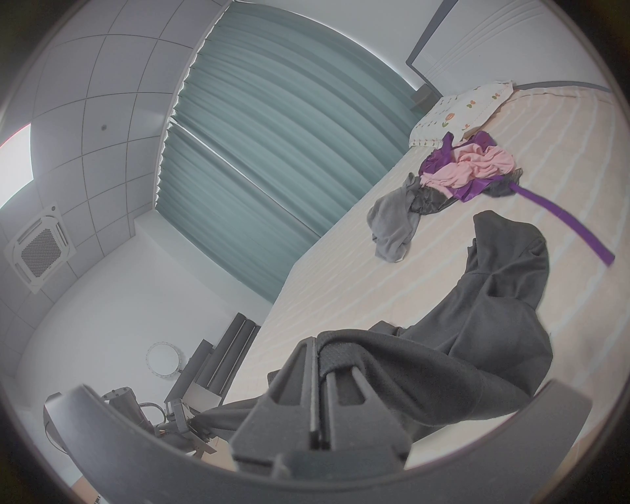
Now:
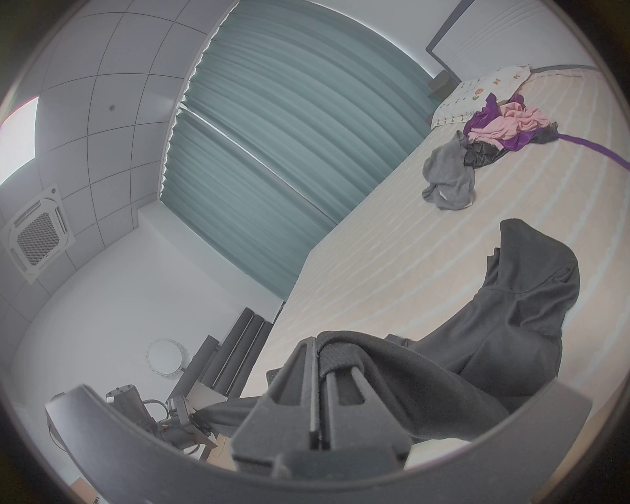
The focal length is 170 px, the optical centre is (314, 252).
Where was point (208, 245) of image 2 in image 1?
[202, 253]
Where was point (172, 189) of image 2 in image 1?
[166, 199]
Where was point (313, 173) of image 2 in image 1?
[296, 189]
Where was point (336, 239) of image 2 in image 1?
[313, 257]
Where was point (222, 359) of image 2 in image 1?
[216, 362]
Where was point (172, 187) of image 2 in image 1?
[166, 198]
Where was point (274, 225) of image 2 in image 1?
[262, 237]
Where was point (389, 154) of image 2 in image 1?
[370, 170]
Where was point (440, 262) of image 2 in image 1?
[360, 313]
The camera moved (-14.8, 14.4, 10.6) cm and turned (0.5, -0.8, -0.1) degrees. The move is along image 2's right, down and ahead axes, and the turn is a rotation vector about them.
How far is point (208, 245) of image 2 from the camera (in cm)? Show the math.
Match in image 1: (202, 253)
Lens distortion: too large to triangulate
Depth ≈ 246.3 cm
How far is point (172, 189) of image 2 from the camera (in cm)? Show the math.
Match in image 1: (166, 199)
Lens distortion: too large to triangulate
Depth ≈ 207.9 cm
